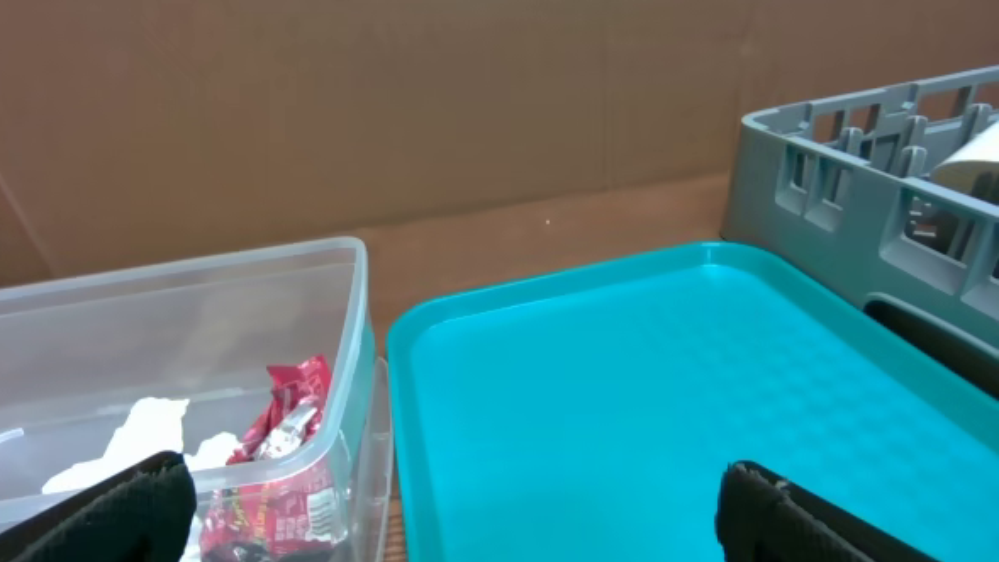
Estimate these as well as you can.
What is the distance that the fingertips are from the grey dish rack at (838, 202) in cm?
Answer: 37.6 centimeters
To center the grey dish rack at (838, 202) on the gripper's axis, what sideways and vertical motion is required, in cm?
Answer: right by 25.1 centimeters, down by 3.7 centimeters
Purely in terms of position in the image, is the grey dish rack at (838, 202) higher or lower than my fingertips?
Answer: higher
